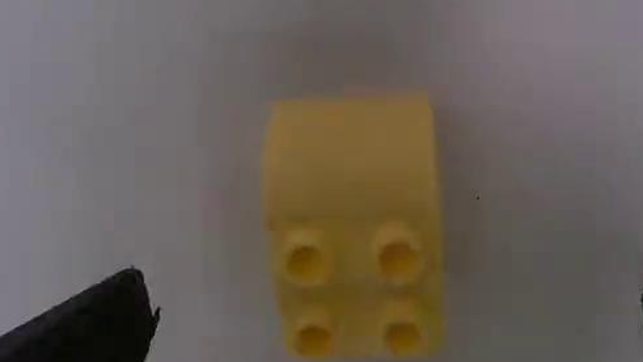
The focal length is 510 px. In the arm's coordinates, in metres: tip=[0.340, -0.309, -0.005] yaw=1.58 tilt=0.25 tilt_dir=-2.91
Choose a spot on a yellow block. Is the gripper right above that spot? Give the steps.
Yellow block: pixel (358, 231)
Going straight down, the gripper lands at: (400, 295)
Offset right in the image ≈ -0.007 m
Offset up in the image ≈ 0.014 m
Image right, in the arm's axes = (cos(yaw), sin(yaw)) = (cos(1.58), sin(1.58)) = (-0.009, 1.000)
Image up, in the arm's axes = (-sin(yaw), cos(yaw)) = (-1.000, -0.009)
Move = offset right × image right + offset up × image up = -0.007 × (-0.009, 1.000) + 0.014 × (-1.000, -0.009) = (-0.014, -0.007) m
New position = tip + move = (0.340, -0.309) + (-0.014, -0.007) = (0.326, -0.316) m
Distance to move = √((-0.014)² + (-0.007)²) = 0.016 m
Lined up (within 0.02 m)? 0.016 < 0.02, so yes
